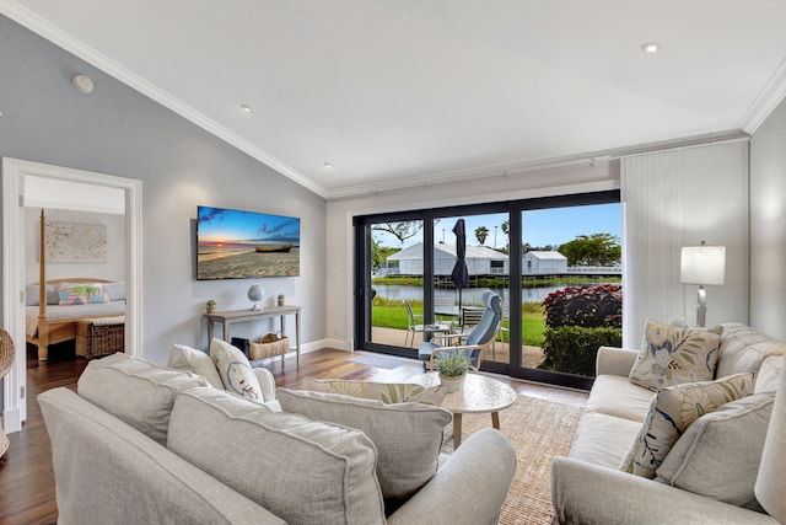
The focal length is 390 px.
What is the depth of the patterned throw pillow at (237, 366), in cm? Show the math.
Endpoints: (213, 338), (263, 402)
Physical span ≈ 40.7 cm
Apparent span = sqrt((263 - 213)^2 + (402 - 338)^2) = 81 px
Distance = focal length * physical span / apparent span = 390 * 40.7 / 81 = 196.0 cm
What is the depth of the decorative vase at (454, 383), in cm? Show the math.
Endpoints: (439, 378), (465, 378)
Physical span ≈ 16.6 cm
Apparent span = 465 - 439 = 26 px
Distance = focal length * physical span / apparent span = 390 * 16.6 / 26 = 249.0 cm
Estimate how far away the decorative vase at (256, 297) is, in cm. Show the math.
Endpoints: (256, 284), (256, 311)
Physical span ≈ 31.2 cm
Apparent span = 311 - 284 = 27 px
Distance = focal length * physical span / apparent span = 390 * 31.2 / 27 = 450.7 cm
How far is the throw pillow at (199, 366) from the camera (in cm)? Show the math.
Endpoints: (168, 358), (222, 383)
Physical span ≈ 28.8 cm
Apparent span = sqrt((222 - 168)^2 + (383 - 358)^2) = 60 px
Distance = focal length * physical span / apparent span = 390 * 28.8 / 60 = 187.2 cm
